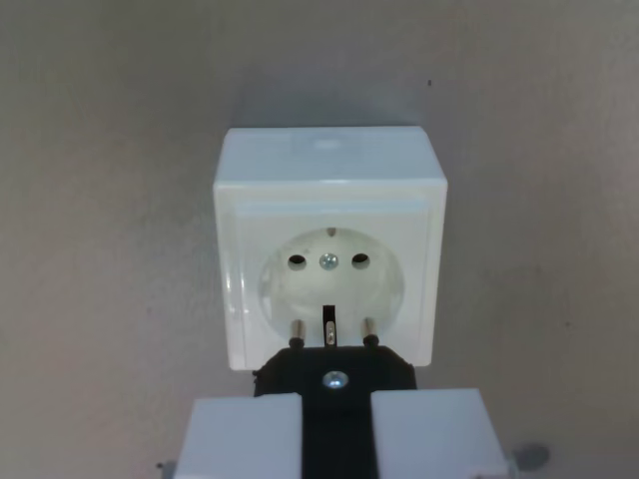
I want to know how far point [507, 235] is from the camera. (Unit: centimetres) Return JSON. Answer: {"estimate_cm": 21.4}
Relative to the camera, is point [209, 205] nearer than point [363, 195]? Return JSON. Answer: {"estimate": false}
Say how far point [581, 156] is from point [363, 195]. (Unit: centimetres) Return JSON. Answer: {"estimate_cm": 8.9}
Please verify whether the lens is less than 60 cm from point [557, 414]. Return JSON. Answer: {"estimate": true}
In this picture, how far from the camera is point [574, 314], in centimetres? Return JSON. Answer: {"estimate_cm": 23.1}
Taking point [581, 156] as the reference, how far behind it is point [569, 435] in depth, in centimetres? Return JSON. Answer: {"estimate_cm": 5.8}
